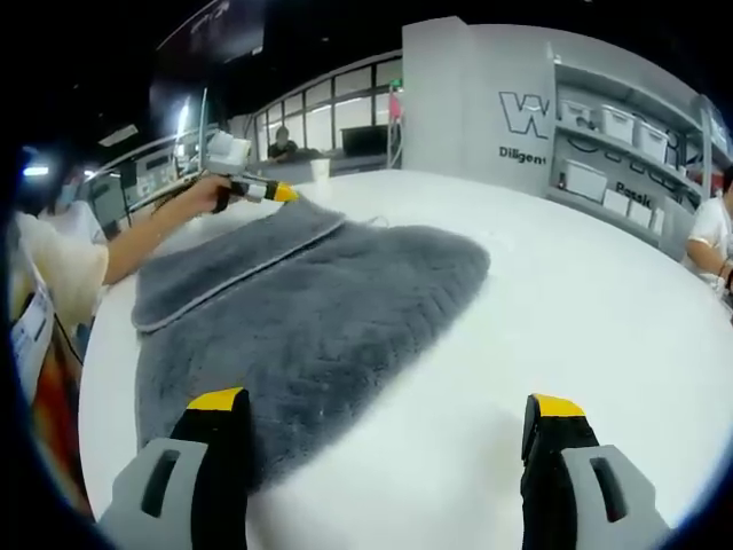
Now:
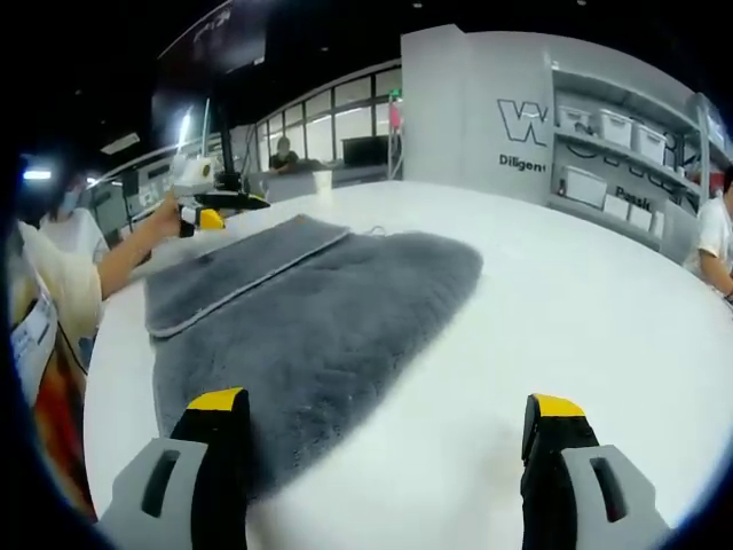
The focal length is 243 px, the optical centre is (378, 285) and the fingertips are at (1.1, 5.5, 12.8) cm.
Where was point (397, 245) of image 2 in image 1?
[397, 238]
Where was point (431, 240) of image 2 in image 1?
[433, 233]
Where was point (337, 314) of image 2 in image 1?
[326, 314]
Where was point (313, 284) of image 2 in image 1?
[302, 278]
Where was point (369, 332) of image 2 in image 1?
[361, 335]
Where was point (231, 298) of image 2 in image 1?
[218, 291]
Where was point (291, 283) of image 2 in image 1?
[280, 277]
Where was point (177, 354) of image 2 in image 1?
[159, 351]
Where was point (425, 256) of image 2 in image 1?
[426, 250]
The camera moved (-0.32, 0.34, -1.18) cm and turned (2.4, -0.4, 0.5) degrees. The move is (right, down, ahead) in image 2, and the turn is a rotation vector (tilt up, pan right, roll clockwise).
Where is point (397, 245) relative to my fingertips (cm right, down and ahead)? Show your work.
Same point in image 1: (397, 238)
Lens distortion: small
Corrected for the turn = (397, 238) rotated by (-2.4, 0.4, -0.5) degrees = (398, 248)
Shift in y = 248 − 245 = 3 px, too small to triangulate
Depth by eye ≈ 31.1 cm
Right of the camera = (x − centre x) × depth / focal length = (397 − 378) × 31.1 / 243 = 2.4 cm
Down from the camera = (y − centre y) × depth / focal length = (245 − 285) × 31.1 / 243 = -5.1 cm
Offset = (right, down, depth) − fingertips = (2.4, -5.1, 31.1) − (1.1, 5.5, 12.8) = (1.3, -10.6, 18.3) cm
Between the fingers? no
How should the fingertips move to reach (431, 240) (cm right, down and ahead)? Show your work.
Same point in image 1: (433, 233)
Lens distortion: small
Corrected for the turn = (433, 233) rotated by (-2.4, 0.4, -0.5) degrees = (434, 243)
Shift in x = 434 − 431 = 3 px, too small to triangulate
Depth by eye ≈ 29.8 cm
Right of the camera ≈ 6.6 cm
Down from the camera ≈ -5.7 cm
Offset = (right, down, depth) − fingertips = (6.6, -5.7, 29.8) − (1.1, 5.5, 12.8) = (5.5, -11.2, 17.0) cm
Between the fingers? no
